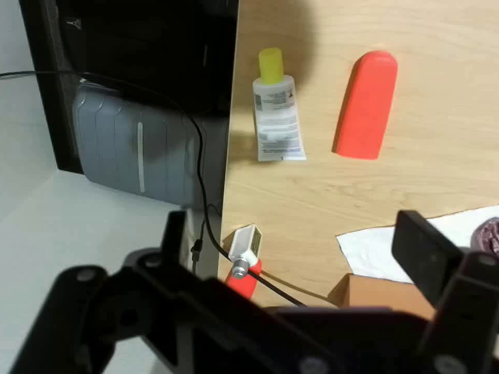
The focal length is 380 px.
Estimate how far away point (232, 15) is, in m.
0.868
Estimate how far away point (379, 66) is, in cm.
34.4
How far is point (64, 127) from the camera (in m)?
1.337
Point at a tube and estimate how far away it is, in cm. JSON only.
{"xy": [277, 116], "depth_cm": 38.5}
